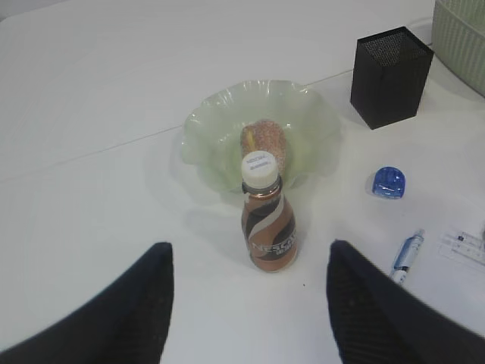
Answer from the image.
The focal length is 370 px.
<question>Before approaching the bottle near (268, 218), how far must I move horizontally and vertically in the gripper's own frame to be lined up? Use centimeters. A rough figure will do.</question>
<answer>2 cm to the right; 10 cm down.</answer>
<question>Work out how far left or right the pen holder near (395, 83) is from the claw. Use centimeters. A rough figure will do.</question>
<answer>19 cm to the right.</answer>
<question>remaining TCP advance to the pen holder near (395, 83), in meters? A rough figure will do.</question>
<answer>0.40 m.</answer>
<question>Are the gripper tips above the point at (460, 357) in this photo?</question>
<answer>Yes.</answer>
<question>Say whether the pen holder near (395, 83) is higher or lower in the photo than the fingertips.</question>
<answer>Higher.</answer>
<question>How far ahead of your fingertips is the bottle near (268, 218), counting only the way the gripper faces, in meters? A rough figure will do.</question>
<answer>0.21 m.</answer>
